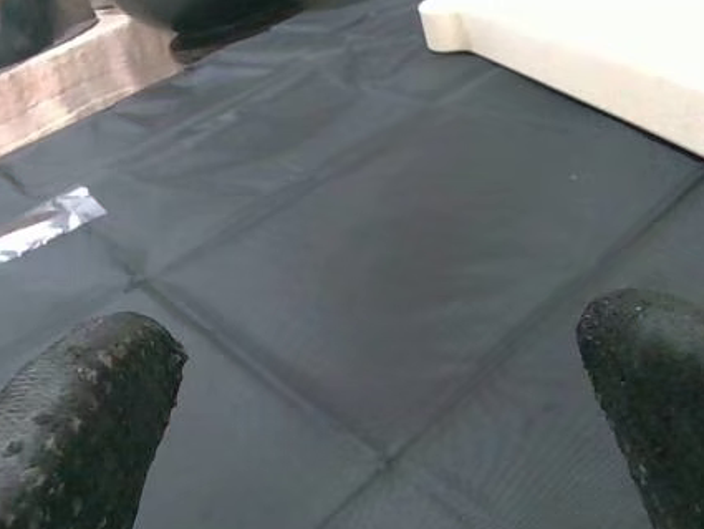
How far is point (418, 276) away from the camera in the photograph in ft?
1.00

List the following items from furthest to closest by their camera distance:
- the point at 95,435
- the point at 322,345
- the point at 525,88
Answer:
1. the point at 525,88
2. the point at 322,345
3. the point at 95,435

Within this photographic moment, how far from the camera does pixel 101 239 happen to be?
41.5 cm

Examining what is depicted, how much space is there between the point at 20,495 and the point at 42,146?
2.044 ft

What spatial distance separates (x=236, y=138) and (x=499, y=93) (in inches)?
7.55

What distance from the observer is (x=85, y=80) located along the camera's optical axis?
41.95 inches

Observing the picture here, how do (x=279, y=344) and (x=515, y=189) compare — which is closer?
(x=279, y=344)

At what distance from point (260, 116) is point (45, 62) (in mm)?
668

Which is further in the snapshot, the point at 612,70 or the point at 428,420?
the point at 612,70

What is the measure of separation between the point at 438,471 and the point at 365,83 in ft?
1.25

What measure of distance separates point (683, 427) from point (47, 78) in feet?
3.69

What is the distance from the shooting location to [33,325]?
347 millimetres

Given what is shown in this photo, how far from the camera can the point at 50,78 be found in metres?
1.03

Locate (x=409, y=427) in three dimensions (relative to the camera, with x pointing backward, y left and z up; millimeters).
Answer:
(-233, -20, -56)

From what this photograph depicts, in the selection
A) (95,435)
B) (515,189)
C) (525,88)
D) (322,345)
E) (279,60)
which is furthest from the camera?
(279,60)

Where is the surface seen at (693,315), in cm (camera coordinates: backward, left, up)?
(-8.3, -4.2, -0.6)

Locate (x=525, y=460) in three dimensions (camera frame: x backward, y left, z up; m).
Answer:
(-0.210, -0.054, -0.061)

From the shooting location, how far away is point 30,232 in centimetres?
44.9

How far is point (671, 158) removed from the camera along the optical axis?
1.107 ft

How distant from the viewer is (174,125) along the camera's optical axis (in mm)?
563

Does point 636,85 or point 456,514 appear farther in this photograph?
point 636,85

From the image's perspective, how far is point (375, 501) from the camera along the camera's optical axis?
210 millimetres

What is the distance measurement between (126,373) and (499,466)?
6.12 inches
